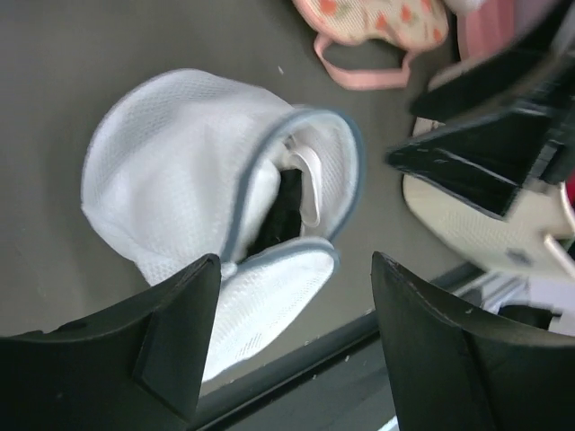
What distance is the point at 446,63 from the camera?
568 millimetres

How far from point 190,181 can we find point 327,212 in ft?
0.404

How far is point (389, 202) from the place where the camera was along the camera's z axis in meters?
0.482

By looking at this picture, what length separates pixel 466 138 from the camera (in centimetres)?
19.3

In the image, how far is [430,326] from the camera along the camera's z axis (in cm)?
8.2

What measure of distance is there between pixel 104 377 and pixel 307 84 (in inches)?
15.09

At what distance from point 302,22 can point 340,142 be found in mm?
218

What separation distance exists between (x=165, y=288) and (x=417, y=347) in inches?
2.84

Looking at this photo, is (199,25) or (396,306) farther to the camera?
(199,25)

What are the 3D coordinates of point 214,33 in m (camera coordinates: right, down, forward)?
(-0.074, -0.173, 0.330)

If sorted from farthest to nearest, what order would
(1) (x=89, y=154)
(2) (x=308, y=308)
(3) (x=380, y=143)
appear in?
1. (3) (x=380, y=143)
2. (2) (x=308, y=308)
3. (1) (x=89, y=154)

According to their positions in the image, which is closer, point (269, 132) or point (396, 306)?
point (396, 306)

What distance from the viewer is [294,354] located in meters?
0.388

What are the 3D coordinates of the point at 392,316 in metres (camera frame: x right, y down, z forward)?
(0.033, 0.033, 0.115)

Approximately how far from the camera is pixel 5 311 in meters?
0.238

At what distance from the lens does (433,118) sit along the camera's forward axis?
0.277 m

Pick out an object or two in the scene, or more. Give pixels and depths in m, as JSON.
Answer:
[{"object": "floral cloth", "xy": [377, 21], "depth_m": 0.395}]

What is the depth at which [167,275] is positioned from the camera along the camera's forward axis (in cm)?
20.9
